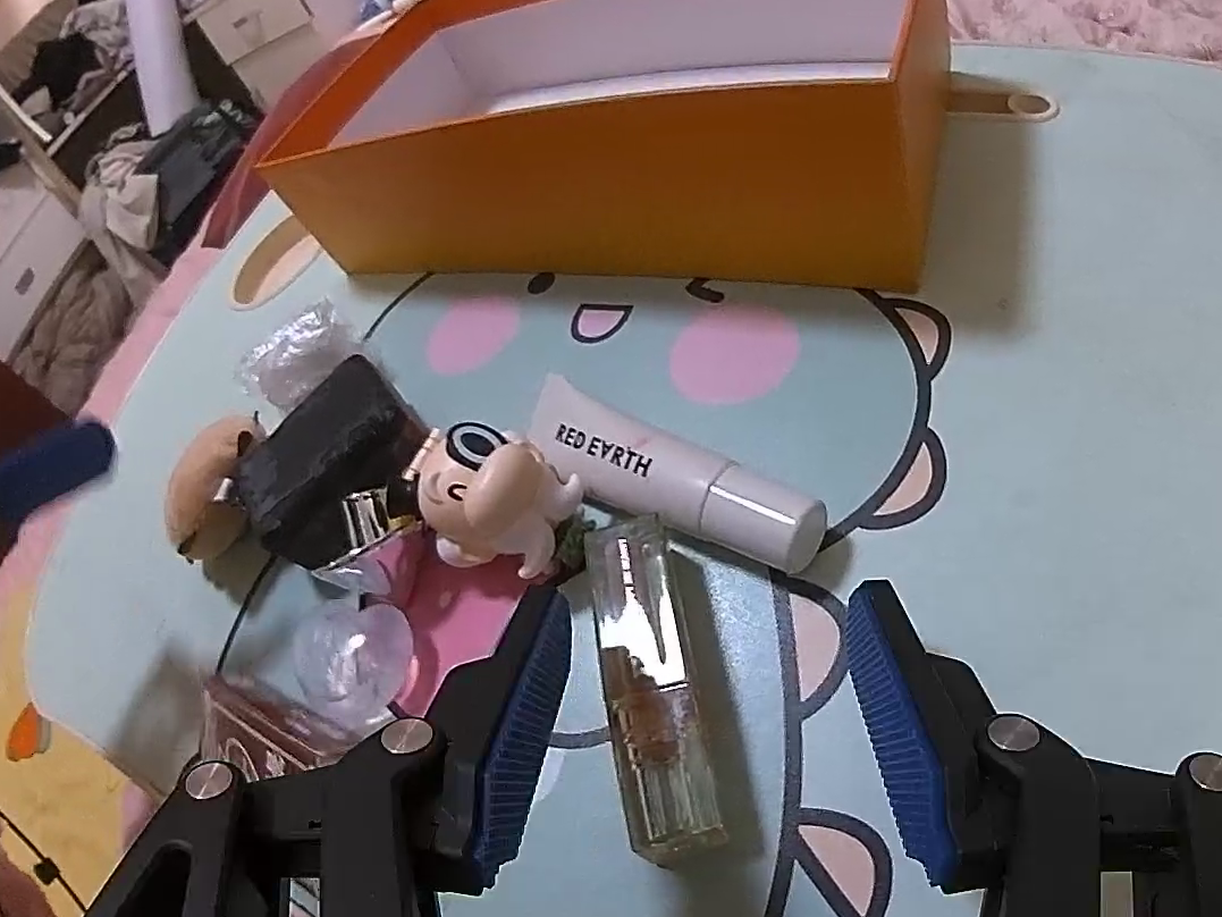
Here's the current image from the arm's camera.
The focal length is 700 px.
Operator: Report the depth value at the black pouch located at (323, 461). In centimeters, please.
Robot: 17.0 cm.
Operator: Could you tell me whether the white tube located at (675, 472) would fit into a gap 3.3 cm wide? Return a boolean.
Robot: True
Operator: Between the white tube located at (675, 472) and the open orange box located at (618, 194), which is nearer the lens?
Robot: The white tube.
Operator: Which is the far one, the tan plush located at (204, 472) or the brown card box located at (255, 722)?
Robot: The tan plush.
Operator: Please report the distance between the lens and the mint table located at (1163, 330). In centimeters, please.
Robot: 15.4 cm.
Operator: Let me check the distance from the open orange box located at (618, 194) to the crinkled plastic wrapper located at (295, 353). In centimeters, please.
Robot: 12.1 cm.
